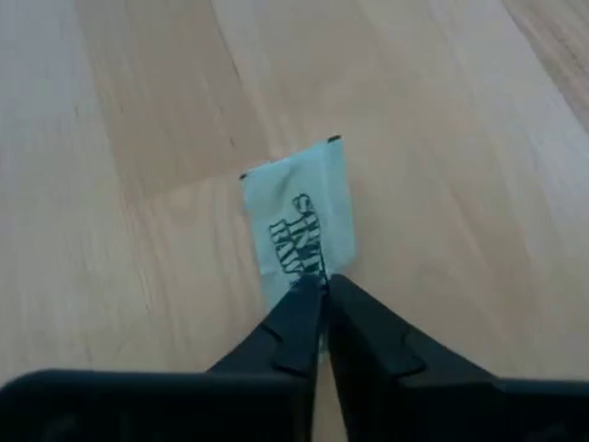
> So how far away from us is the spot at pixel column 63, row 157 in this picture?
That's 11.4 centimetres.
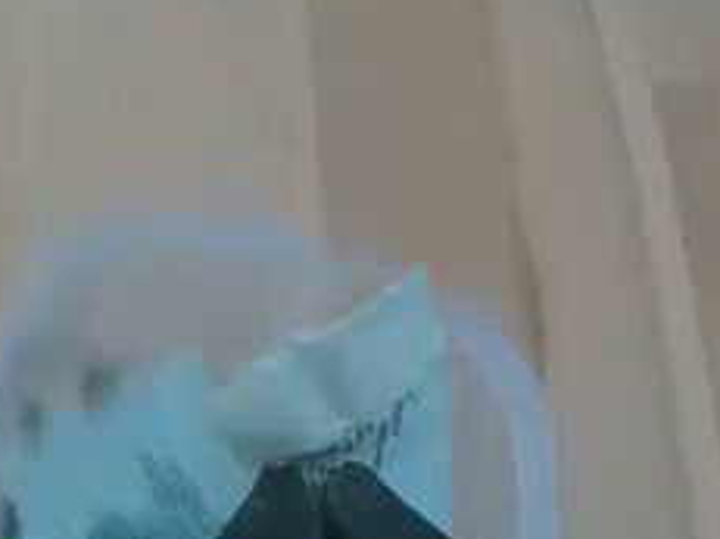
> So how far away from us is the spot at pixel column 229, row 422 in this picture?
That's 14.8 centimetres.
